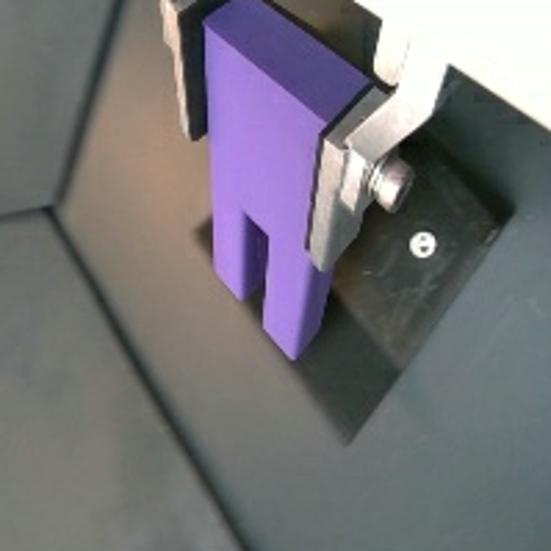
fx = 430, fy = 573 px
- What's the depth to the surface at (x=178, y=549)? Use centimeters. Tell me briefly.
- It's 28.9 centimetres away.
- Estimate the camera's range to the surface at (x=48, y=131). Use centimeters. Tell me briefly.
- 34.0 centimetres or so.
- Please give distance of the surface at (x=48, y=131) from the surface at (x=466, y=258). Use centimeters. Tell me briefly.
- ~31.7 centimetres
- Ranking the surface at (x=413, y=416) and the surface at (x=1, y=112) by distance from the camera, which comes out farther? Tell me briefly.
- It's the surface at (x=1, y=112).
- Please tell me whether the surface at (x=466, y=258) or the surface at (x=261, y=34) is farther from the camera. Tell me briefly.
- Farther: the surface at (x=466, y=258)
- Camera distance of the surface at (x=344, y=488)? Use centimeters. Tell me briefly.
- Looks like 25.6 centimetres.
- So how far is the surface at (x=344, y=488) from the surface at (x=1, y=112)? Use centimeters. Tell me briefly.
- That's roughly 33.2 centimetres.
